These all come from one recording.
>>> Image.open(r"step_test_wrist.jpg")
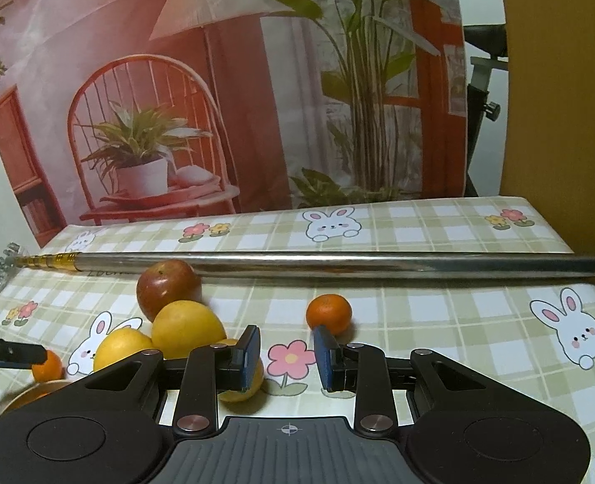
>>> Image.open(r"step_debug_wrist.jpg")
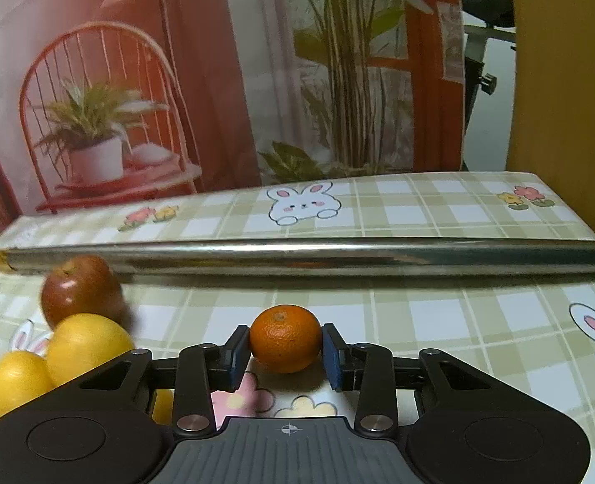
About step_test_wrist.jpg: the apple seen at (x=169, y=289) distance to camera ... 260 mm.
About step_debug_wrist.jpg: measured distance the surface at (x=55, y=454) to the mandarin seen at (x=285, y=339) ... 108 mm.
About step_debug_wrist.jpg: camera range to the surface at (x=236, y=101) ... 488 mm.
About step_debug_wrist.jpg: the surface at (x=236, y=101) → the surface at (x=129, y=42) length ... 230 mm.
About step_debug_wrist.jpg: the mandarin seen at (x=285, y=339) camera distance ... 134 mm.
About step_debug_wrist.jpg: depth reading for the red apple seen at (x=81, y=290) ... 165 mm.
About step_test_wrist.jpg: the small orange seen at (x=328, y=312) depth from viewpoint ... 242 mm.
